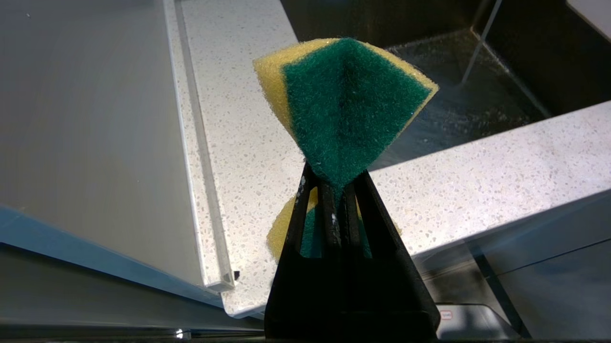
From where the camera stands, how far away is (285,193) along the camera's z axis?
33.1 centimetres

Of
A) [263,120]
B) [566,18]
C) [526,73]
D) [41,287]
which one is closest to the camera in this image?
[41,287]

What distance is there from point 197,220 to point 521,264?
37.41 inches

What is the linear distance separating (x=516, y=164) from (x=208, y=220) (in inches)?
12.94

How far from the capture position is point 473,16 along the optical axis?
65.6 centimetres

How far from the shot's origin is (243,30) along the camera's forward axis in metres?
0.47

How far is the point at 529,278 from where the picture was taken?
852 millimetres

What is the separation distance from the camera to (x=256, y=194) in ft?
1.09

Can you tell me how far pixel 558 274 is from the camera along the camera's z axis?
29.60 inches

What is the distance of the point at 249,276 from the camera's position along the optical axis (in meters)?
0.29

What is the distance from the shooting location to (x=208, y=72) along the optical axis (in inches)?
16.59

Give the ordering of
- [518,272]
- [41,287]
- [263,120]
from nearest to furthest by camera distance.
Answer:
[41,287]
[263,120]
[518,272]

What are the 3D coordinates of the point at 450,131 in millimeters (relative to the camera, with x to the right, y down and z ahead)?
(269, -83, 574)

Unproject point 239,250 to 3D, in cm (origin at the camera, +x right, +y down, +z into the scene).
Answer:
(-6.6, 7.4, 30.5)

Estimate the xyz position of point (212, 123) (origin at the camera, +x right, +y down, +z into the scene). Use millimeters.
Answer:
(-114, -64, 378)

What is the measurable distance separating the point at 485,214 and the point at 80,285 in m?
0.34

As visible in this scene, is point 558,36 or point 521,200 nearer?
point 521,200

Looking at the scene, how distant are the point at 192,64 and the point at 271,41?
0.386ft

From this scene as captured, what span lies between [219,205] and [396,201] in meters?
0.19

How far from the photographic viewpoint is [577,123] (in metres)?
0.36

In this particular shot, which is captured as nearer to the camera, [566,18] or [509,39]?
[566,18]

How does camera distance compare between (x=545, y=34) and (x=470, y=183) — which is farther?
(x=545, y=34)

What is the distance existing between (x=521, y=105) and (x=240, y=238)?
615 mm
